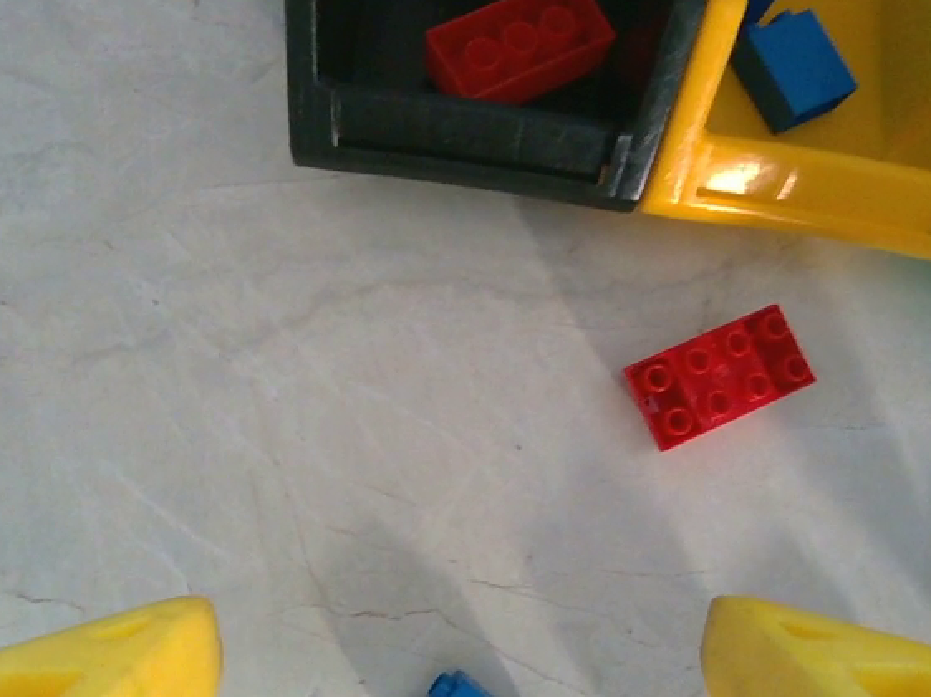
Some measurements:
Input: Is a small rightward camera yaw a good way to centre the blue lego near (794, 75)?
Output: yes
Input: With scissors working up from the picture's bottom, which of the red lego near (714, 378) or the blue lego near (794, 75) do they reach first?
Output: the red lego
